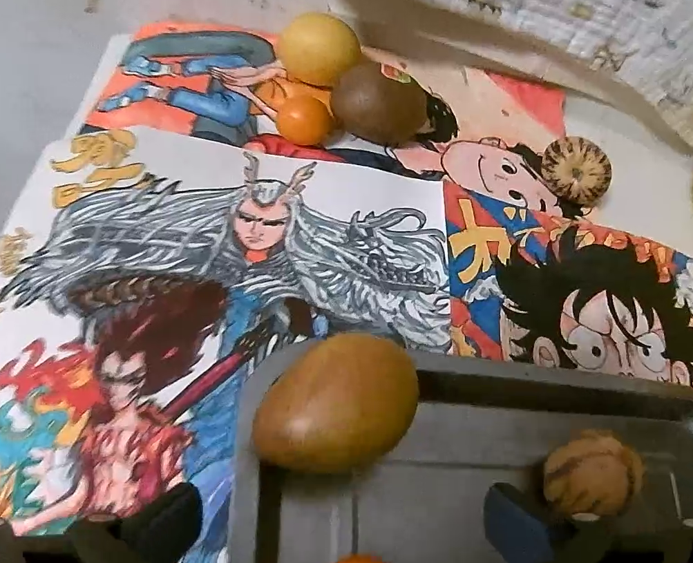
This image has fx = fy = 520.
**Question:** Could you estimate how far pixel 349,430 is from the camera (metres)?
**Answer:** 0.181

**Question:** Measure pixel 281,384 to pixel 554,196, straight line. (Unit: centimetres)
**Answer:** 27.3

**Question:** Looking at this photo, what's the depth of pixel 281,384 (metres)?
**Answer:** 0.195

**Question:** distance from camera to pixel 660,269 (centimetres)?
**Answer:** 34.6

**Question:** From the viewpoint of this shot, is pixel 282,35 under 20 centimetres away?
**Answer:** no

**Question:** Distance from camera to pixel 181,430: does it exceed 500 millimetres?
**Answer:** no

